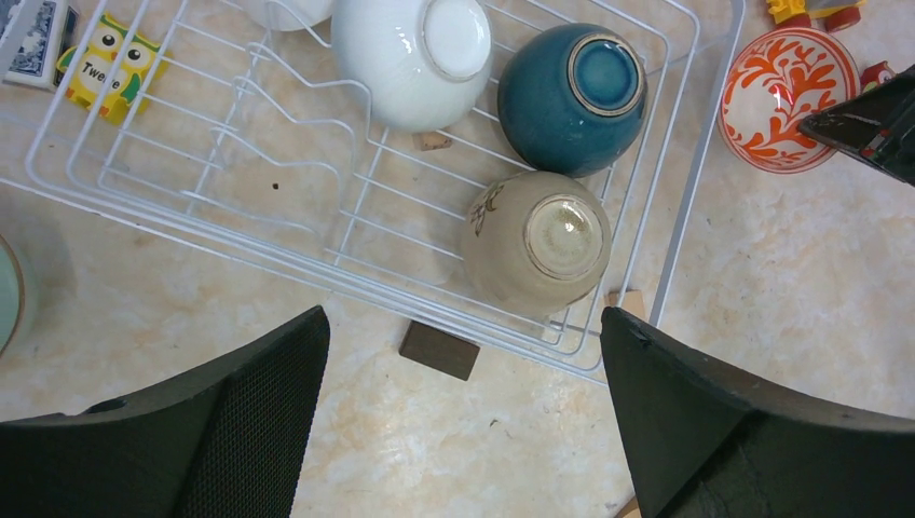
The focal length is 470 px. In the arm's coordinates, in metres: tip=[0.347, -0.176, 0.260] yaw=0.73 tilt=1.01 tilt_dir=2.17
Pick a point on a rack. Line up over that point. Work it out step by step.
Rack: pixel (256, 169)
Where the gripper would land: (403, 317)
Offset right in the picture ≈ -0.118 m
Offset up in the picture ≈ 0.115 m
Picture right, in the arm's axes = (cos(yaw), sin(yaw)) = (cos(0.73), sin(0.73)) = (0.745, 0.667)
Picture up, in the arm's axes = (-sin(yaw), cos(yaw)) = (-0.667, 0.745)
Move = offset right * picture right + offset up * picture up = -0.118 * (0.745, 0.667) + 0.115 * (-0.667, 0.745) = (-0.165, 0.007) m
Goal = tip + move = (0.347, -0.176) + (-0.165, 0.007) = (0.182, -0.169) m
Distance to move = sqrt((-0.165)^2 + 0.007^2) = 0.165 m
Already lined up (within 0.02 m)? 0.165 >= 0.02, so no
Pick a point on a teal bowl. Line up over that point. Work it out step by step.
Teal bowl: pixel (573, 89)
Where the gripper would land: (403, 317)
Offset right in the picture ≈ 0.107 m
Offset up in the picture ≈ 0.160 m
Picture right, in the arm's axes = (cos(yaw), sin(yaw)) = (cos(0.73), sin(0.73)) = (0.745, 0.667)
Picture up, in the arm's axes = (-sin(yaw), cos(yaw)) = (-0.667, 0.745)
Move = offset right * picture right + offset up * picture up = 0.107 * (0.745, 0.667) + 0.160 * (-0.667, 0.745) = (-0.027, 0.191) m
Goal = tip + move = (0.347, -0.176) + (-0.027, 0.191) = (0.320, 0.015) m
Distance to move = sqrt((-0.027)^2 + 0.191^2) = 0.193 m
Already lined up (within 0.02 m)? 0.193 >= 0.02, so no
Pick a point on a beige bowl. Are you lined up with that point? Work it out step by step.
Beige bowl: pixel (535, 240)
Where the gripper would land: (403, 317)
Offset right in the picture ≈ 0.081 m
Offset up in the picture ≈ 0.053 m
Picture right, in the arm's axes = (cos(yaw), sin(yaw)) = (cos(0.73), sin(0.73)) = (0.745, 0.667)
Picture up, in the arm's axes = (-sin(yaw), cos(yaw)) = (-0.667, 0.745)
Move = offset right * picture right + offset up * picture up = 0.081 * (0.745, 0.667) + 0.053 * (-0.667, 0.745) = (0.025, 0.094) m
Goal = tip + move = (0.347, -0.176) + (0.025, 0.094) = (0.372, -0.082) m
Distance to move = sqrt(0.025^2 + 0.094^2) = 0.097 m
Lined up (within 0.02 m)? 0.097 >= 0.02, so no
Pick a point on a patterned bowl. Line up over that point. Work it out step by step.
Patterned bowl: pixel (792, 76)
Where the gripper would land: (403, 317)
Offset right in the picture ≈ 0.325 m
Offset up in the picture ≈ 0.210 m
Picture right, in the arm's axes = (cos(yaw), sin(yaw)) = (cos(0.73), sin(0.73)) = (0.745, 0.667)
Picture up, in the arm's axes = (-sin(yaw), cos(yaw)) = (-0.667, 0.745)
Move = offset right * picture right + offset up * picture up = 0.325 * (0.745, 0.667) + 0.210 * (-0.667, 0.745) = (0.102, 0.373) m
Goal = tip + move = (0.347, -0.176) + (0.102, 0.373) = (0.449, 0.197) m
Distance to move = sqrt(0.102^2 + 0.373^2) = 0.387 m
Already lined up (within 0.02 m)? 0.387 >= 0.02, so no
